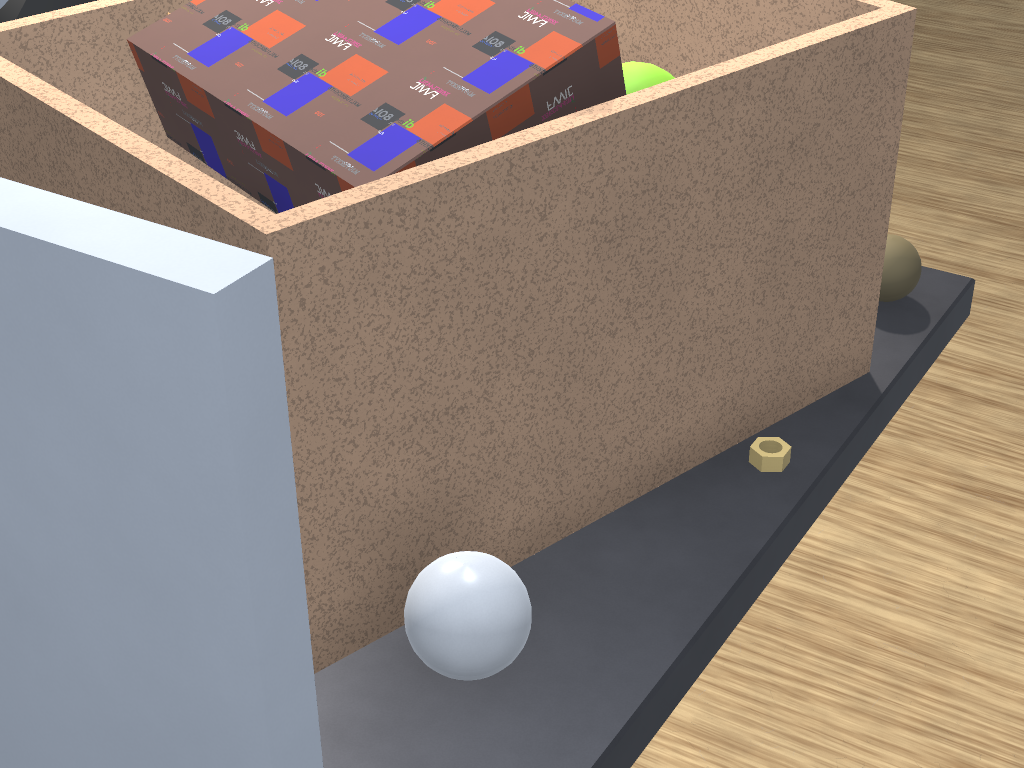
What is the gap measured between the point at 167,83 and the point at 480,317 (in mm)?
213

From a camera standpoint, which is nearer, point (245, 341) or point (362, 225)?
point (245, 341)

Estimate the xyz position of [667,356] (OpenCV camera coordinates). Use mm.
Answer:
(78, -14, 783)

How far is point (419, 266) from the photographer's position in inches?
25.36

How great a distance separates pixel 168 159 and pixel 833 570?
1309 mm

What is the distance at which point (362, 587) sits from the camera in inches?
27.54

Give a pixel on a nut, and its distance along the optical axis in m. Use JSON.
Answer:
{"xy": [770, 454], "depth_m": 0.830}

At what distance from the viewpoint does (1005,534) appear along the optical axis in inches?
73.41

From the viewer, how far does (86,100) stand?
834mm

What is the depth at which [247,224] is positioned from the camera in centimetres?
59.4

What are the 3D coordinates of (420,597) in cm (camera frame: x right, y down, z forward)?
(-4.0, 9.3, 67.4)

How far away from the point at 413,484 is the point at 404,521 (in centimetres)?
1.9

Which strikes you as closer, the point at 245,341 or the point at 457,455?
the point at 245,341

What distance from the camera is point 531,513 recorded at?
760 millimetres

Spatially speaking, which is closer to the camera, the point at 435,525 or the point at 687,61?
the point at 435,525

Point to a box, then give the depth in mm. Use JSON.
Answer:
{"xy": [365, 83], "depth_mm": 709}

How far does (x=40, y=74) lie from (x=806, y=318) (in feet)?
1.406

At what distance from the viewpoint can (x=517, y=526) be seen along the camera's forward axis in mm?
757

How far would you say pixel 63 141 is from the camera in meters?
0.702
